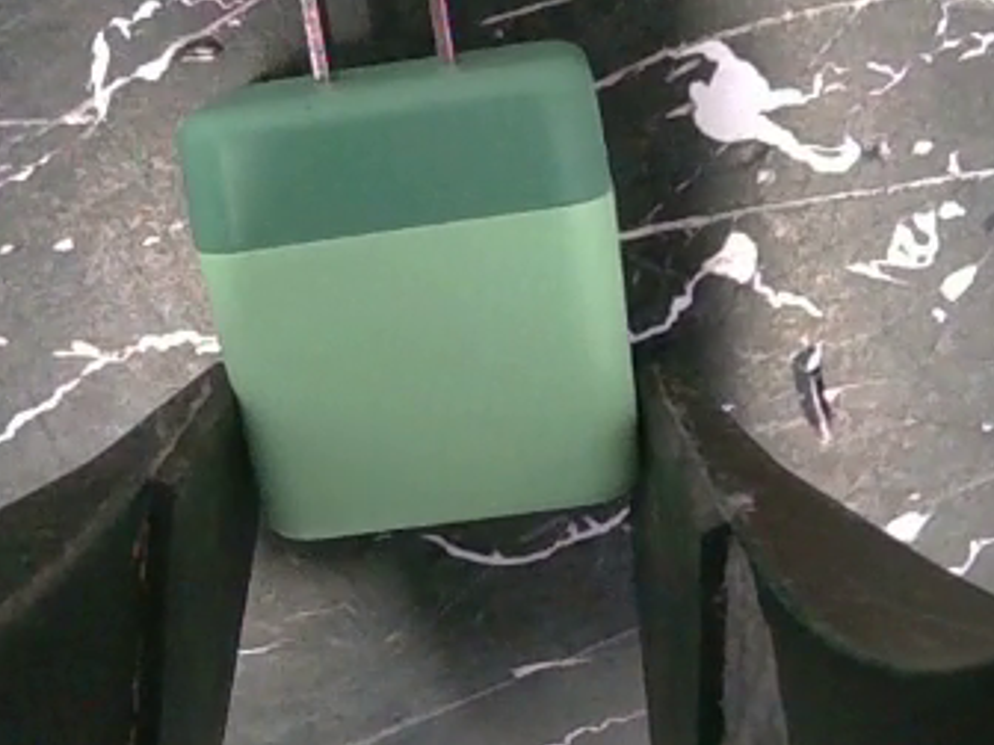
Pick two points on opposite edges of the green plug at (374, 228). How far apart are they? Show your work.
True size ≈ 4.1 cm
Opposite edges: (198, 254), (611, 195)
Size in the image = √((611 − 198)² + (254 − 195)²) = 417 px
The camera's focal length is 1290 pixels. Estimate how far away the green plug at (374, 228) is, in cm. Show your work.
Distance from the camera = focal length × true size ÷ size in the image = 1290 × 4.1 ÷ 417 = 12.7 cm
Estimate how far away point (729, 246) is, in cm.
14.9
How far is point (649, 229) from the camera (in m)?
0.149
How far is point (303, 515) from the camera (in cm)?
13.4
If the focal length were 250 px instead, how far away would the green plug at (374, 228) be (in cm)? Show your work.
Distance from the camera = focal length × true size ÷ size in the image = 250 × 4.1 ÷ 417 = 2.5 cm
